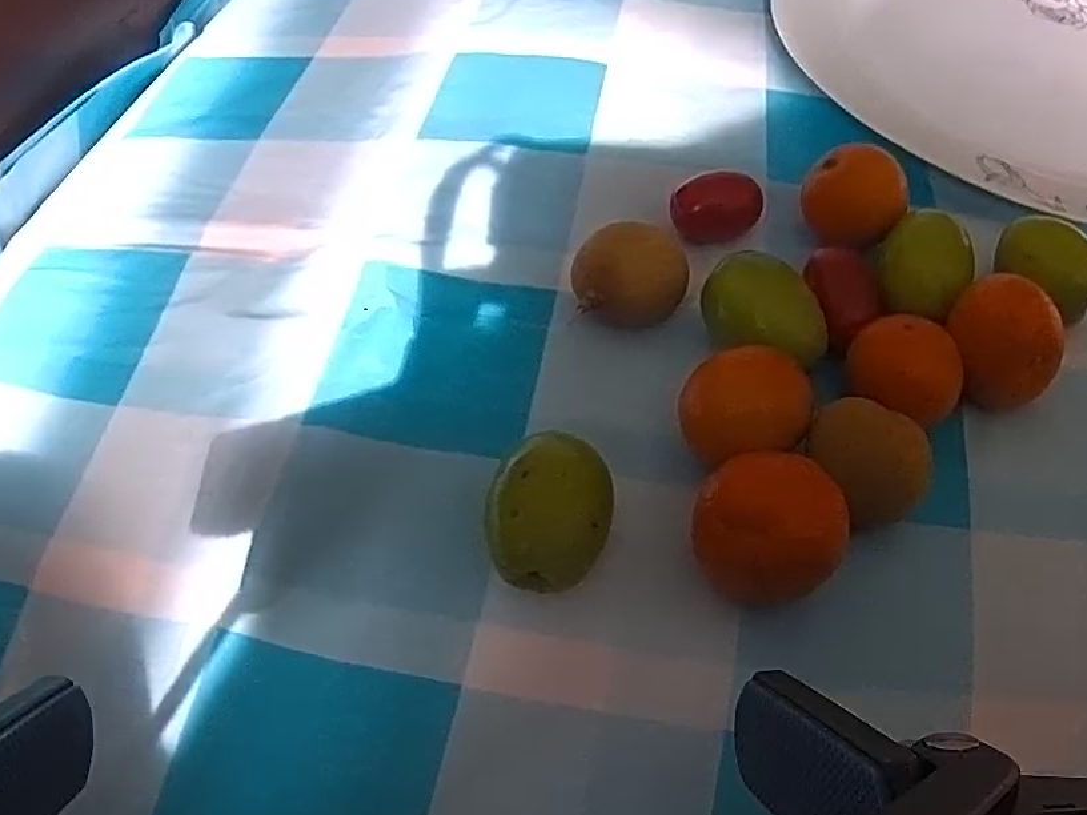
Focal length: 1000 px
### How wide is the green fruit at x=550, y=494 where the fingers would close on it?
1.1 inches

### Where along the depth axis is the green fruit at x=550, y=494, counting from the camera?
8.1 inches

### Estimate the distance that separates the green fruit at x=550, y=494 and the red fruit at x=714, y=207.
4.4 inches

